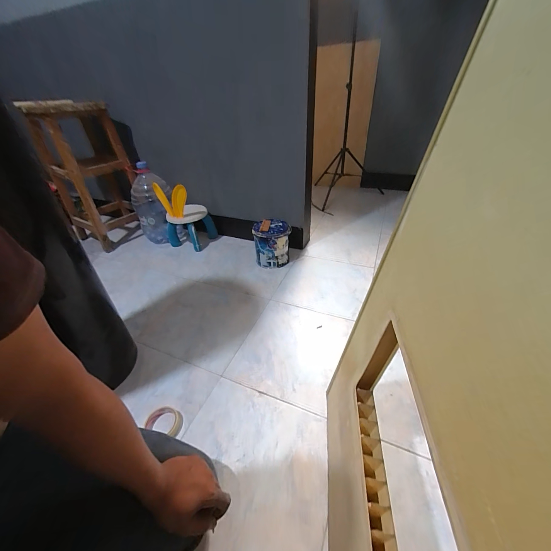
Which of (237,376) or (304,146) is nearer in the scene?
(237,376)

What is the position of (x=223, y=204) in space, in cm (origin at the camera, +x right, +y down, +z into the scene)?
(-31.8, -43.1, 151.8)

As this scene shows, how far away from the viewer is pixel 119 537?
398 mm

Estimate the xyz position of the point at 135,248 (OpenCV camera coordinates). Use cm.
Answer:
(-90.9, -17.9, 163.0)

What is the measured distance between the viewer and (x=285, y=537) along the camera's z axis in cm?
54.3

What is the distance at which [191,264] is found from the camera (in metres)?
1.43

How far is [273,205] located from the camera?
143.2 cm

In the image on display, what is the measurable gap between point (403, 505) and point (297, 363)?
41.0cm

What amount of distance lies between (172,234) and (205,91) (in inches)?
39.02

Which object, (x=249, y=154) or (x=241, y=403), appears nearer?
(x=241, y=403)

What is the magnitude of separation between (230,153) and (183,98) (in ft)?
0.88

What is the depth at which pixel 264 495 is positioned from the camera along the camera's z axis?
1.951 feet

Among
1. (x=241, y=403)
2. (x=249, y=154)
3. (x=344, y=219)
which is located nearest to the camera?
(x=241, y=403)

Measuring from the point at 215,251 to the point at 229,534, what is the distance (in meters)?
1.22

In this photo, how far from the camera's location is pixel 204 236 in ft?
5.73

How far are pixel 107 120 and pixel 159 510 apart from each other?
5.809ft

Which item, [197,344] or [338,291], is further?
[338,291]

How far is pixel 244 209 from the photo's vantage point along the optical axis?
1504 millimetres

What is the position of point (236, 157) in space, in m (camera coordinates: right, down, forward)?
(-0.181, -0.547, 1.156)

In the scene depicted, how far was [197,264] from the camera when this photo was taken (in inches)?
56.00

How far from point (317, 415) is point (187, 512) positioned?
1.301 ft

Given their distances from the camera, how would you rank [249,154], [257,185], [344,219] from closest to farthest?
[249,154] → [257,185] → [344,219]

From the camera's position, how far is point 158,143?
4.533ft
